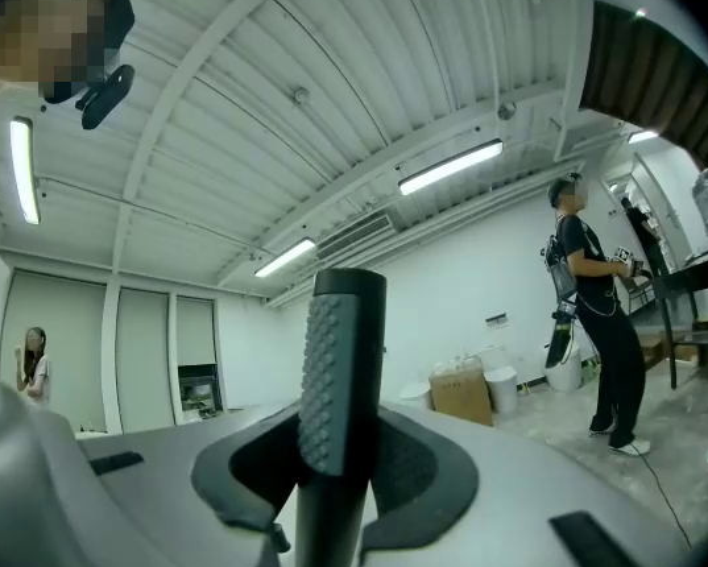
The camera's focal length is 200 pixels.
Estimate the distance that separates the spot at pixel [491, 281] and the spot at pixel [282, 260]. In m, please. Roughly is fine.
approx 3.01m
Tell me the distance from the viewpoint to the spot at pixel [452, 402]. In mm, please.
Roughly 1802mm.
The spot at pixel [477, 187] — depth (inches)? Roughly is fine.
Approximately 106in.
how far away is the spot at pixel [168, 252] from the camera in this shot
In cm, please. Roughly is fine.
It's 219cm away.
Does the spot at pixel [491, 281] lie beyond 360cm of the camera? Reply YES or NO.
NO
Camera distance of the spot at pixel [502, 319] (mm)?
About 2409mm.
